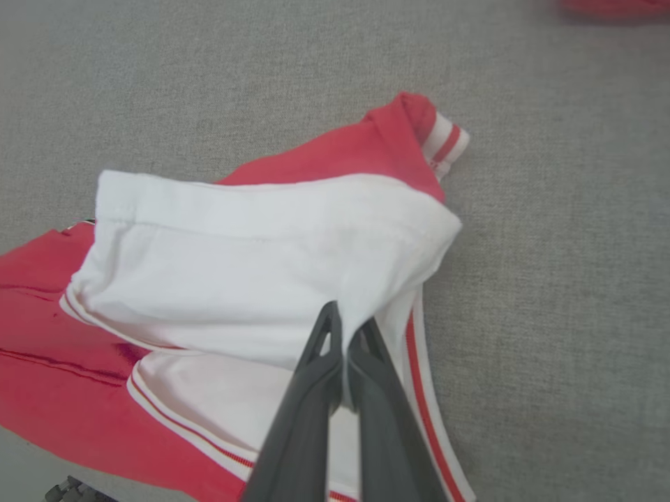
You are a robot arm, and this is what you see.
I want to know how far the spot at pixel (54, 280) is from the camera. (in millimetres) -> 196 millimetres
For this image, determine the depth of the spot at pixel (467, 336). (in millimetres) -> 126 millimetres
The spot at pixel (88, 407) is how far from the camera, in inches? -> 6.9 inches
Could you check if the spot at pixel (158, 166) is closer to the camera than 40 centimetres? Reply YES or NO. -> YES
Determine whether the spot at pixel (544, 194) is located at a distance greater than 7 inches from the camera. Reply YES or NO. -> NO
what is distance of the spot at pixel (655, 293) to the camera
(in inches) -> 4.2 inches
